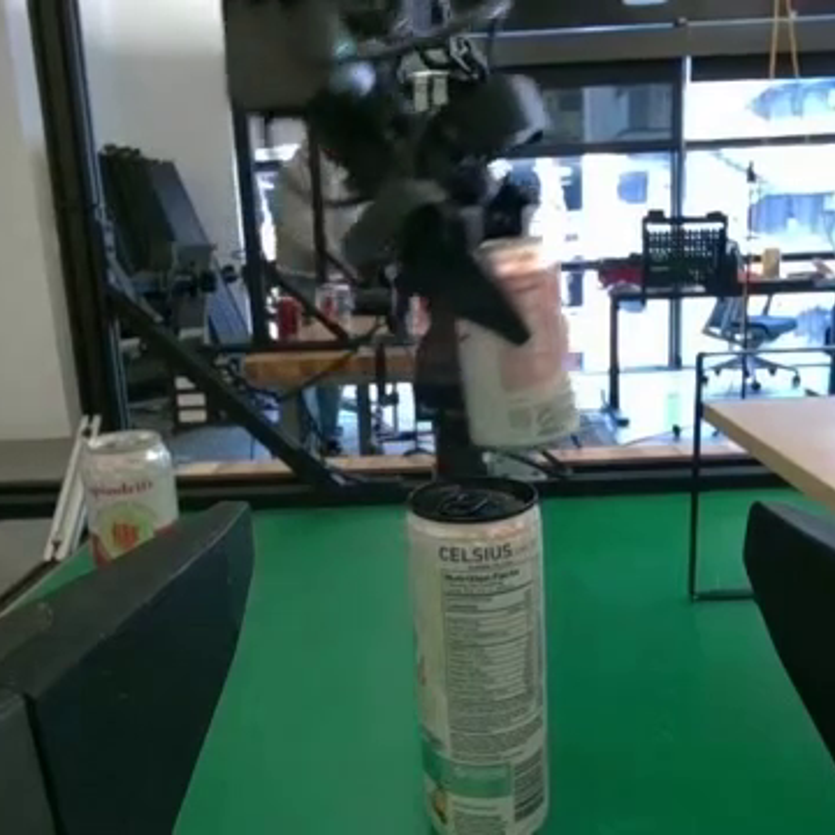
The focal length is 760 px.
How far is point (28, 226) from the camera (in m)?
3.61
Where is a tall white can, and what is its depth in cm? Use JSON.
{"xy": [474, 513], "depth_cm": 27.5}
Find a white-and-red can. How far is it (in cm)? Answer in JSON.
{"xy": [128, 455], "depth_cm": 50.8}
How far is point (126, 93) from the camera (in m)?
3.88
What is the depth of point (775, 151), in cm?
421.5
